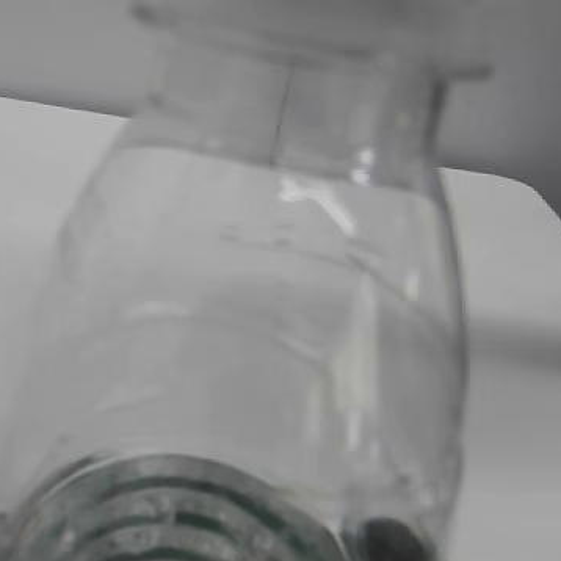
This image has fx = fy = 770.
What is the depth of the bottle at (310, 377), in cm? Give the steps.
Physical size ≈ 19.8 cm
Opposite edges: (25, 370), (465, 381)
Size in pixels = √((465 − 25)² + (381 − 370)²) = 440 px
Depth = focal length × physical size / size in pixels = 770 × 19.8 / 440 = 34.6 cm
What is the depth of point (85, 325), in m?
0.351
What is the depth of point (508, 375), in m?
0.365
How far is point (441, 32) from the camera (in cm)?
61.9
